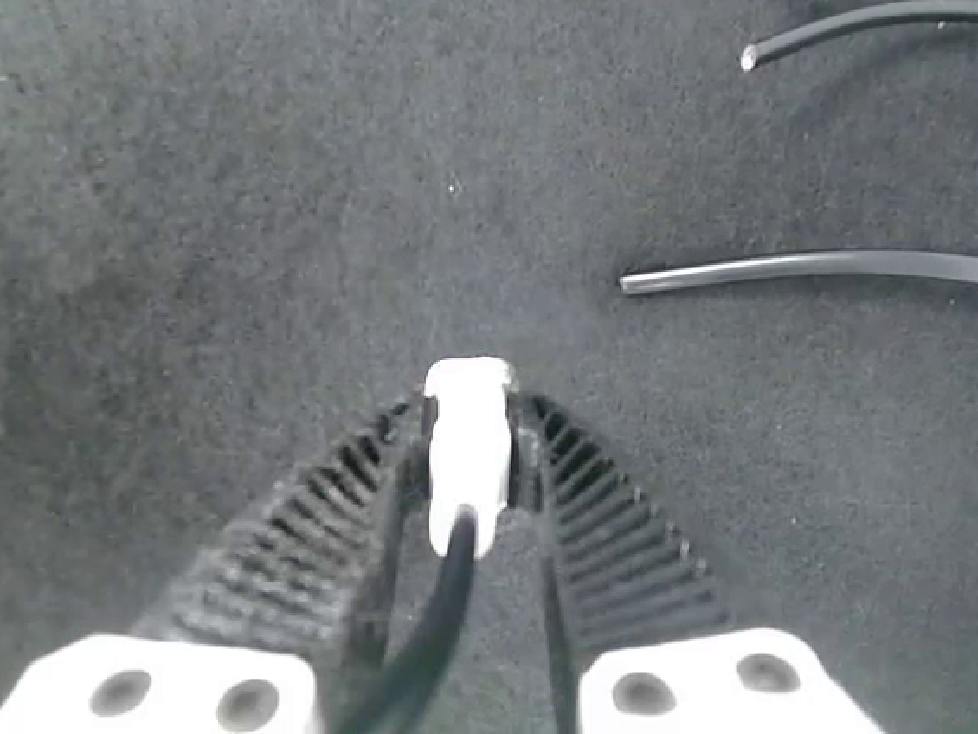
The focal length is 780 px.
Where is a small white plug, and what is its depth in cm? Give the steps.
Pixel: (468, 442)
Opposite edges: (430, 455), (509, 459)
Size in pixels = √((509 - 430)² + (459 - 455)²) = 79 px
Physical size ≈ 1.2 cm
Distance from the camera = focal length · physical size / size in pixels = 780 · 1.2 / 79 = 11.8 cm
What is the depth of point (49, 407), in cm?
18.5
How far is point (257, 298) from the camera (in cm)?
17.8
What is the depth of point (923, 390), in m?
0.172
